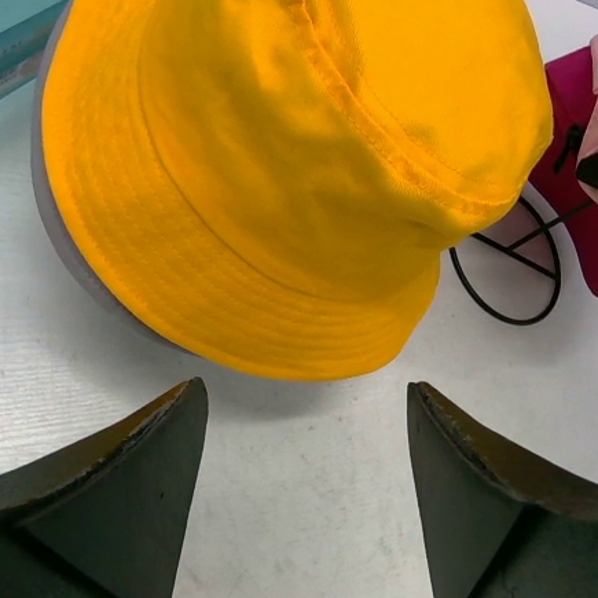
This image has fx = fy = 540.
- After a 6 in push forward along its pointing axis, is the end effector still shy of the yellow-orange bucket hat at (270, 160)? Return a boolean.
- False
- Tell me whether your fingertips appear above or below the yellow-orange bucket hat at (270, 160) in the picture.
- Below.
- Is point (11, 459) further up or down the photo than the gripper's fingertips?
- Down.
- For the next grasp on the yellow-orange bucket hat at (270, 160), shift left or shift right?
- Left.
